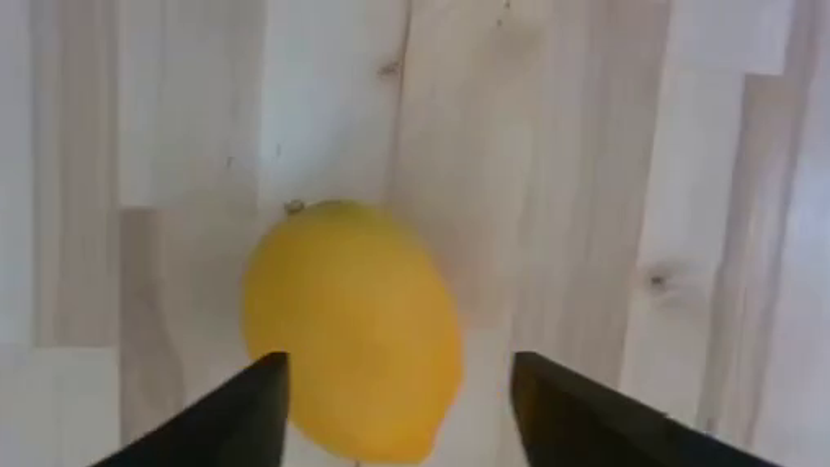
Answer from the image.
Q: The yellow lemon — depth? Measure in cm.
A: I'd say 13.3cm.
Q: You're trying to reach the yellow lemon. Move left or right?
A: Left!
Q: To aim straight at the yellow lemon, how far up or down in the gripper's frame should the gripper travel? Measure in cm.
A: Just 0.5cm up.
